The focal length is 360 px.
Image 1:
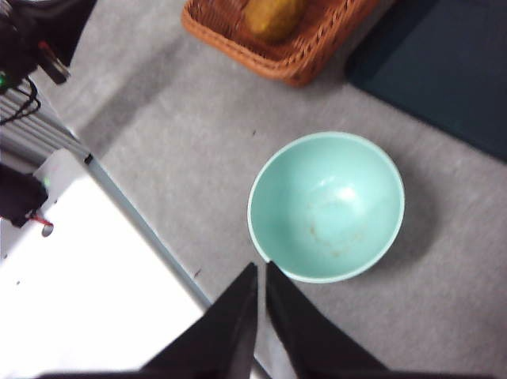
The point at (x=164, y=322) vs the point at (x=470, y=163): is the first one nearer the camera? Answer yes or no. no
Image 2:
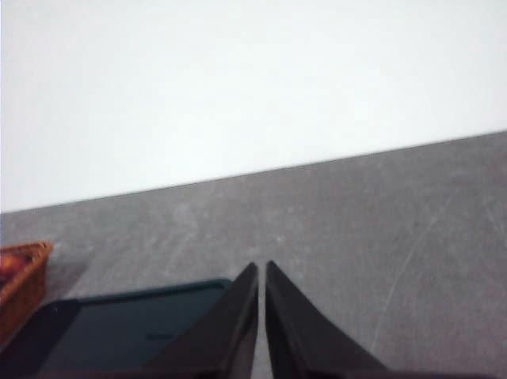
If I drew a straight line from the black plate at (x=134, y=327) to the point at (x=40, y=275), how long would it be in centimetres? 18.0 cm
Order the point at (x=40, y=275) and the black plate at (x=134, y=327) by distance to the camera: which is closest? the black plate at (x=134, y=327)
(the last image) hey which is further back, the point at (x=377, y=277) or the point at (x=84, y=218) the point at (x=84, y=218)
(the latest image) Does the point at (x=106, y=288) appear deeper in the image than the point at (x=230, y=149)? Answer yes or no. no
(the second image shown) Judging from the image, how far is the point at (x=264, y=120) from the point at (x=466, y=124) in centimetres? 39.1 cm
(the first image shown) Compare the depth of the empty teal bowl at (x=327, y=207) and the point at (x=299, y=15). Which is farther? the point at (x=299, y=15)
